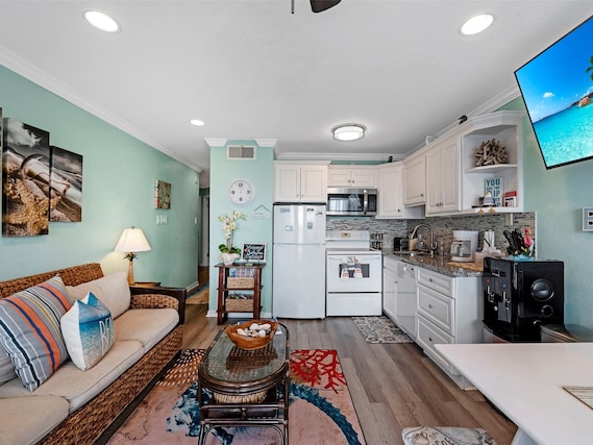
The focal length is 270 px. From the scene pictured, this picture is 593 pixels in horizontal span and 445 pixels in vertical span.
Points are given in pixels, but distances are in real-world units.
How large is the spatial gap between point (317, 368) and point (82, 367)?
173cm

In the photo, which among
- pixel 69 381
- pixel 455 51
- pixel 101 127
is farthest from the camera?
pixel 101 127

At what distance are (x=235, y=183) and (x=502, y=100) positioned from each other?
3103mm

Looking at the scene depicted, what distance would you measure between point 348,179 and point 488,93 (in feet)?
6.95

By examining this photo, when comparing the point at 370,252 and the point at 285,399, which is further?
the point at 370,252

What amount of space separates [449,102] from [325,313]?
2.95 meters

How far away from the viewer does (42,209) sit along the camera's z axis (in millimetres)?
2179

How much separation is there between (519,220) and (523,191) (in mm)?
251

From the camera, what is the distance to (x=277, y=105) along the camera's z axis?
262 centimetres

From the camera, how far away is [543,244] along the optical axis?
6.53 ft

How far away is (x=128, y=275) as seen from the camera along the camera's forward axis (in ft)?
10.3

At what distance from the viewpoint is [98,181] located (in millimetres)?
2817

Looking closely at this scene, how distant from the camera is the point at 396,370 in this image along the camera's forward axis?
7.83 ft

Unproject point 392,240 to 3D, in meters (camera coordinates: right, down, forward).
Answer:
(1.61, 0.29, 4.40)

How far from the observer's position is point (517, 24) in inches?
59.6

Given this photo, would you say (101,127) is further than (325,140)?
No

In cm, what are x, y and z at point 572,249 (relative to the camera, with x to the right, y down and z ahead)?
(188, 18, 176)

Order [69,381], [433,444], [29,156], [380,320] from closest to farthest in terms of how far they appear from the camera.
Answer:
1. [433,444]
2. [69,381]
3. [29,156]
4. [380,320]

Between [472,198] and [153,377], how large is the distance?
128 inches

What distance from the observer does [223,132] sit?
3436mm

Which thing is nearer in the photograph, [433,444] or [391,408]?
[433,444]

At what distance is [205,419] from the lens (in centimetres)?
152

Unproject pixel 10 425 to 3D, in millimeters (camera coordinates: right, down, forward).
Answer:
(-1190, 848, 1143)
